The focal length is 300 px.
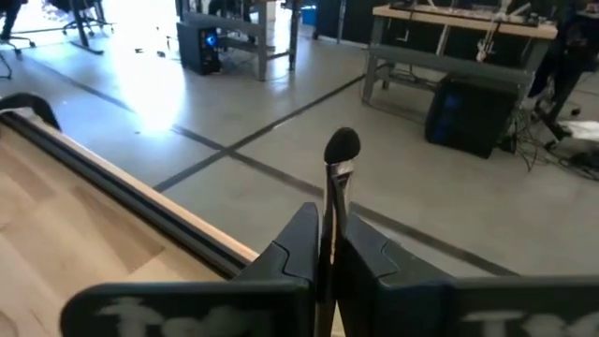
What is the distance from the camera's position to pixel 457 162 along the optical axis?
2.13 m

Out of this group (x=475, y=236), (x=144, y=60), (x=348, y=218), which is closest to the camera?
(x=348, y=218)

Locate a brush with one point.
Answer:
(339, 173)

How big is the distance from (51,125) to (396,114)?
2611 millimetres

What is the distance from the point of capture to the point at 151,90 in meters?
2.89

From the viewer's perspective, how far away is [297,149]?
2.15 meters

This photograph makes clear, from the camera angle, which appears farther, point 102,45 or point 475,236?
point 102,45

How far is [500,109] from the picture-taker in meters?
2.05

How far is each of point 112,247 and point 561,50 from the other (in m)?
3.24

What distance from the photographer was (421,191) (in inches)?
72.44

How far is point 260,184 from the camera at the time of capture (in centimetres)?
179.6

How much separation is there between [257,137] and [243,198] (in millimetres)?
708

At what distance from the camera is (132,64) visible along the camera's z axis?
3.53 m

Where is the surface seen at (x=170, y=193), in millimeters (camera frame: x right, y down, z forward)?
(-706, 154, 1686)

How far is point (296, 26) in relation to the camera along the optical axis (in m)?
3.48

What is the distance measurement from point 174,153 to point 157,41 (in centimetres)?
289.8

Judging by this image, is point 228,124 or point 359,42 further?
point 359,42

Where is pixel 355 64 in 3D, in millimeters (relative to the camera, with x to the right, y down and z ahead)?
(753, -1335, 4003)
